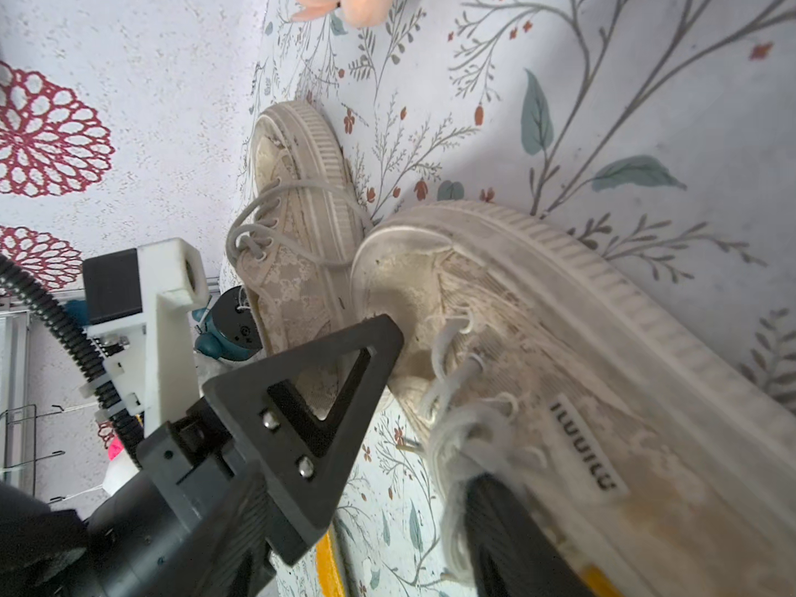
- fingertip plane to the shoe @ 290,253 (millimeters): 169
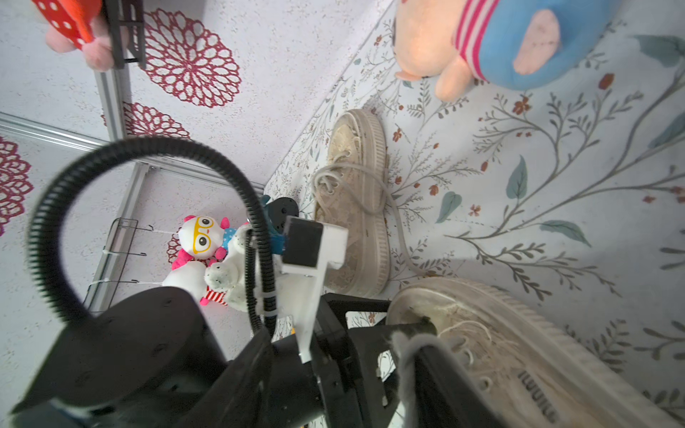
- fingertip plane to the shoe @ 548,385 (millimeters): 12
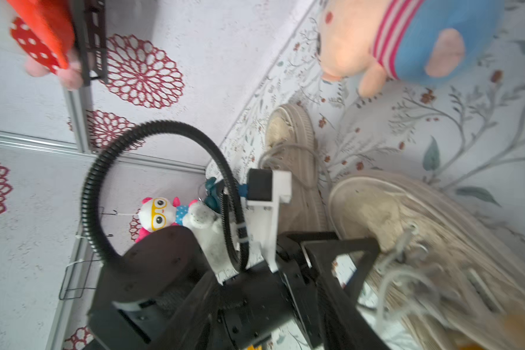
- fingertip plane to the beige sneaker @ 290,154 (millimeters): 222
